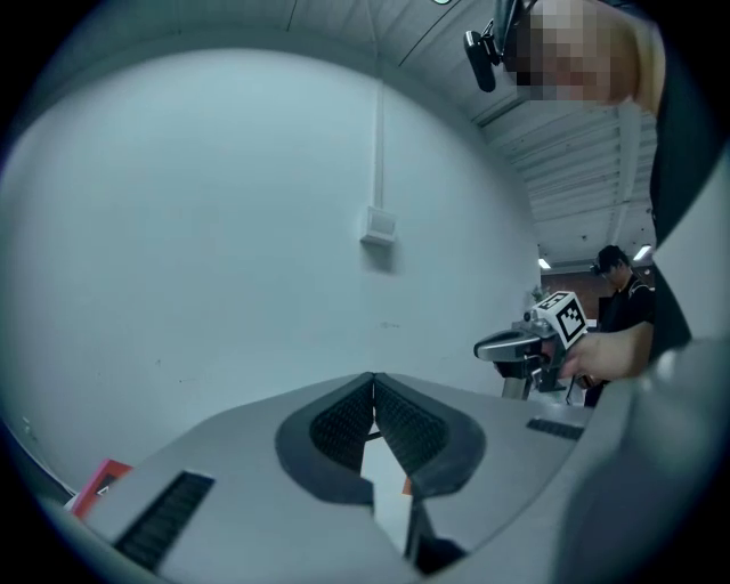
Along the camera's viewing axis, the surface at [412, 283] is 0.520 m out.
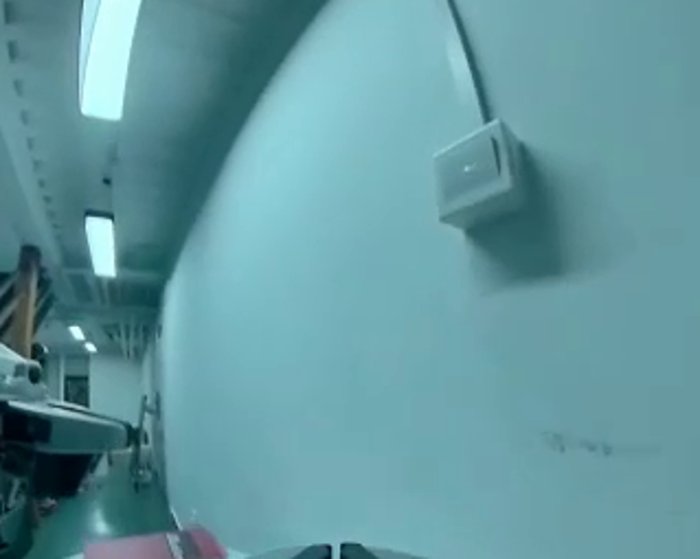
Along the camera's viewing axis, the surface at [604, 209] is 0.264 m out.
